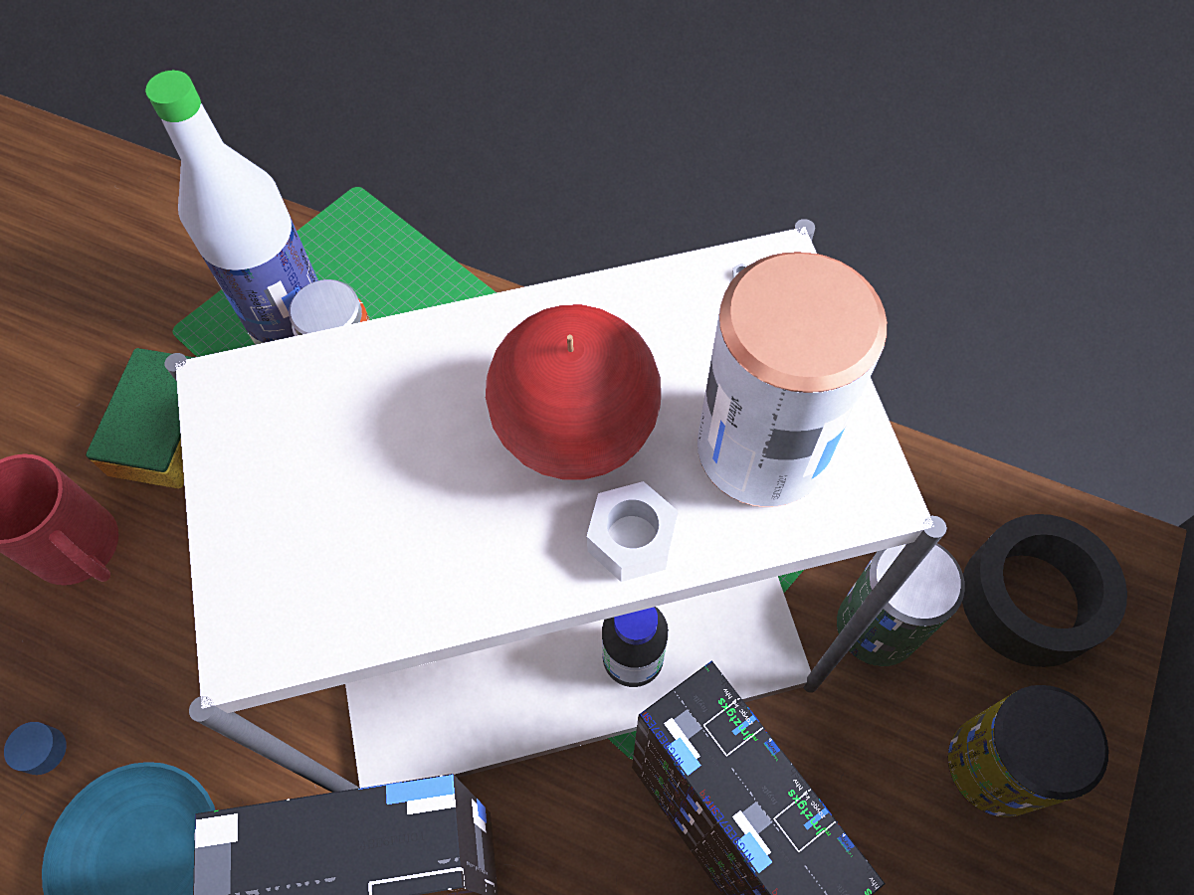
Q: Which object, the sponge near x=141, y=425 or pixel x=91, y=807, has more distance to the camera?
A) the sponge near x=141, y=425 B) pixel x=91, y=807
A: A)
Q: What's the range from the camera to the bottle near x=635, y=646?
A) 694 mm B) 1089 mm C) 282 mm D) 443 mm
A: A)
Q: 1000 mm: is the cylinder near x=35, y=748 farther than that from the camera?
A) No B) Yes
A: A)
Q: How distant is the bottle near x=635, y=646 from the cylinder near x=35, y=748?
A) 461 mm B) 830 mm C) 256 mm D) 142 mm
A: A)
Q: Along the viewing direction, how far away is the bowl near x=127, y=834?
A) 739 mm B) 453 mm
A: A)
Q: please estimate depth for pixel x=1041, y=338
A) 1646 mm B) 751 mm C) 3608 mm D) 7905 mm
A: A)
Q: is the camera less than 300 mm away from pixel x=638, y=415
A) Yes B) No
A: B)
